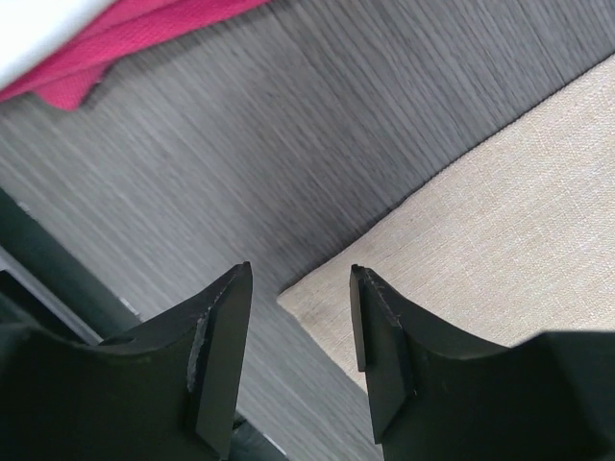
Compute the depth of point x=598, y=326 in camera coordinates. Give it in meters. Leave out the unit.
0.171
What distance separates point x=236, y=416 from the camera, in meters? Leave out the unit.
0.190
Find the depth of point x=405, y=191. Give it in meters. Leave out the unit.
0.154
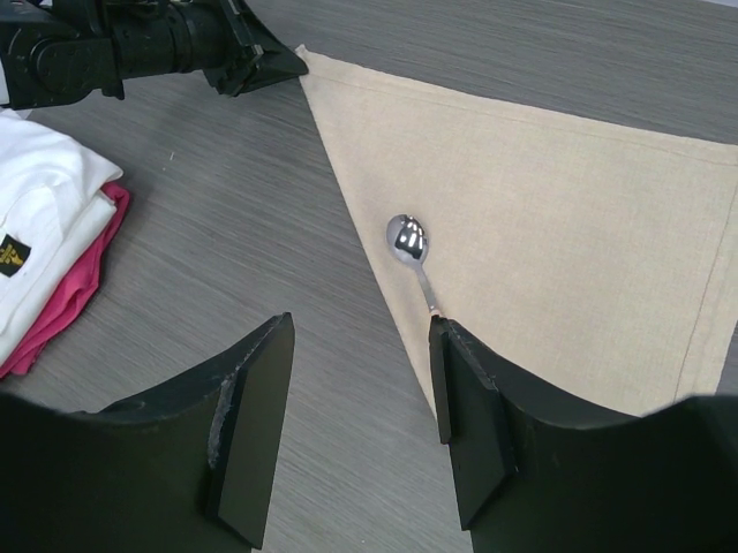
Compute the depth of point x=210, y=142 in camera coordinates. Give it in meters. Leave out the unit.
0.515
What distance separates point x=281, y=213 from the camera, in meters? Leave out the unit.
0.469
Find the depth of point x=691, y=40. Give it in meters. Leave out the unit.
0.431
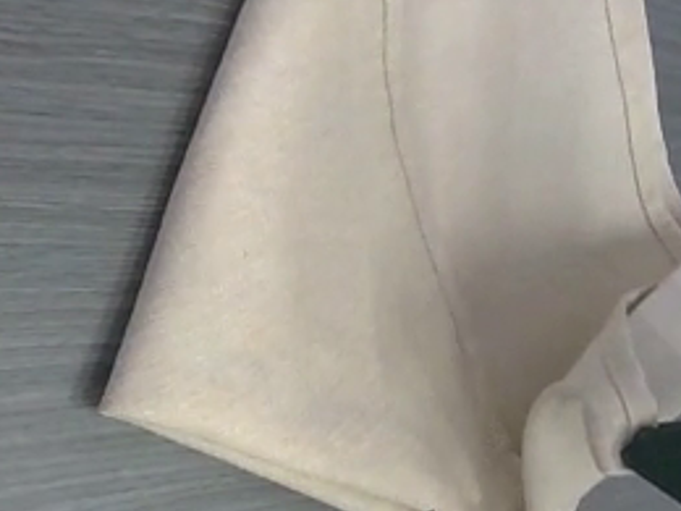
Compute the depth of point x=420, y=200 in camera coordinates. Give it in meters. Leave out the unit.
0.430
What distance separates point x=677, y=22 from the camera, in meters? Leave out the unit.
0.548
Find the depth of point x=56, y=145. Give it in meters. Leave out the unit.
0.330
